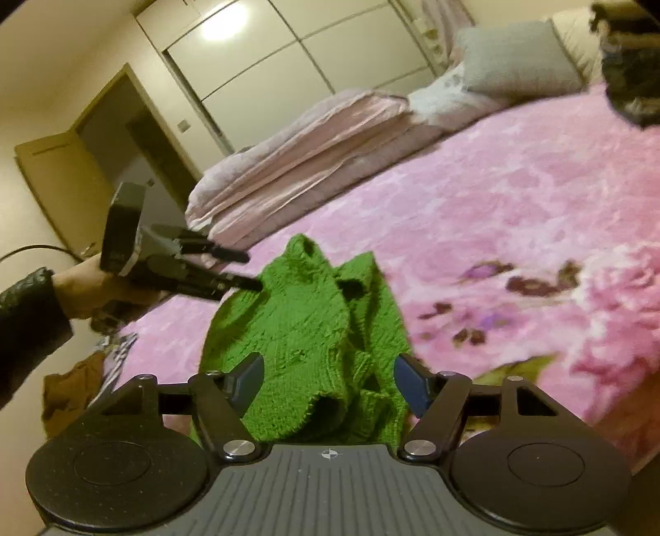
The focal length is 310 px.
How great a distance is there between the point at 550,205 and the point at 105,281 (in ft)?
1.538

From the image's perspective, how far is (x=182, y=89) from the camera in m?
1.834

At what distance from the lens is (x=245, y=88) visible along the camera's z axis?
1863 millimetres

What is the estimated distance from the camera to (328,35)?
1.691 meters

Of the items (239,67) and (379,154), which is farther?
(239,67)

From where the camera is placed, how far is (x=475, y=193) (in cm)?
36.7

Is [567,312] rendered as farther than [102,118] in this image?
No

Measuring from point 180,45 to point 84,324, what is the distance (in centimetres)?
215.0

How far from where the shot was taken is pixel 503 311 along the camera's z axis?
207mm

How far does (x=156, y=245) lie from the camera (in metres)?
0.271

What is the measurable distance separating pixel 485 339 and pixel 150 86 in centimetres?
278.8

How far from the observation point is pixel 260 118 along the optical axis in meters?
1.983

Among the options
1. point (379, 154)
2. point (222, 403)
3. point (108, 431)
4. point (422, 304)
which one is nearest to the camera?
point (108, 431)

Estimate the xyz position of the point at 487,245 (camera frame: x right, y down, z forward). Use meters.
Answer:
(0.153, -0.040, 0.277)

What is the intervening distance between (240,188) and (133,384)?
0.816 meters

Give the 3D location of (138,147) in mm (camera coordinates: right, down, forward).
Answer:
(-1682, -1182, 2063)

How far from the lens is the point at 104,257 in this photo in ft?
0.770

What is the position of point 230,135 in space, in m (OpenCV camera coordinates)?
(-0.778, -1.122, 2.027)

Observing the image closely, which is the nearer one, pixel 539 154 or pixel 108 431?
pixel 108 431

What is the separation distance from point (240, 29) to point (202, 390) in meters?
2.562

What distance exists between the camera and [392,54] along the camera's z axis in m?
1.789

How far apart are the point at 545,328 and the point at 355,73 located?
231.0cm

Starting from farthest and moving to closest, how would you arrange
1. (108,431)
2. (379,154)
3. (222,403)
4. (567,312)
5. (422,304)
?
(379,154) > (422,304) > (567,312) > (222,403) > (108,431)
